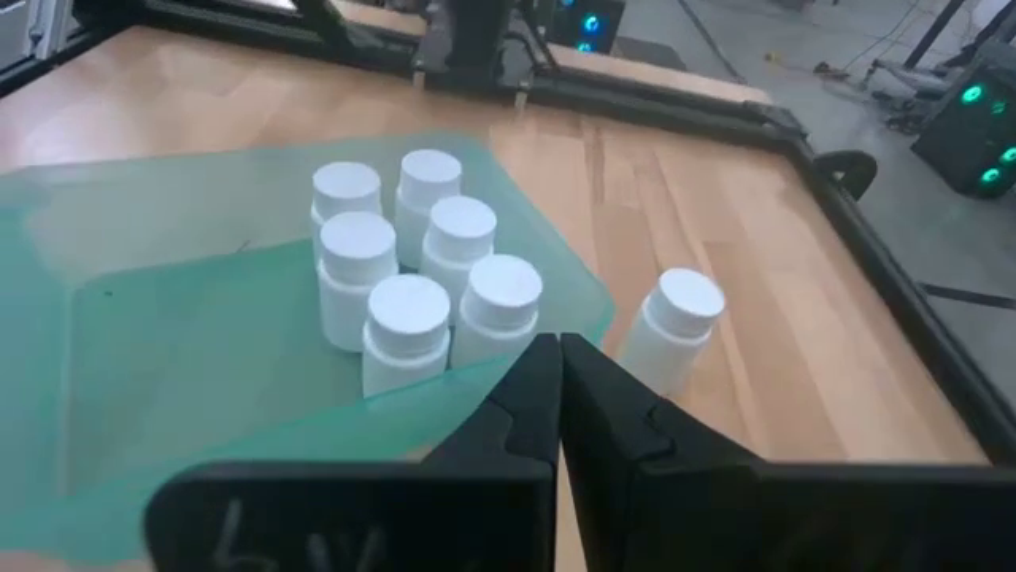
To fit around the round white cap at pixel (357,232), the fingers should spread 34 millimeters.
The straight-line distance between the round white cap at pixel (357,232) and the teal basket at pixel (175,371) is 118 millimeters.
